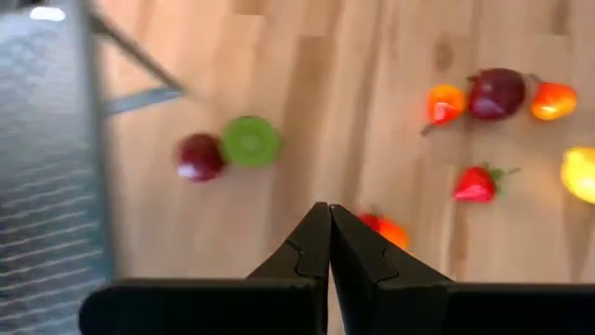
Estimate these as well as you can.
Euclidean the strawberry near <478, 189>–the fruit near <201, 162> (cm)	24
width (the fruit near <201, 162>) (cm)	4
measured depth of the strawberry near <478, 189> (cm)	25
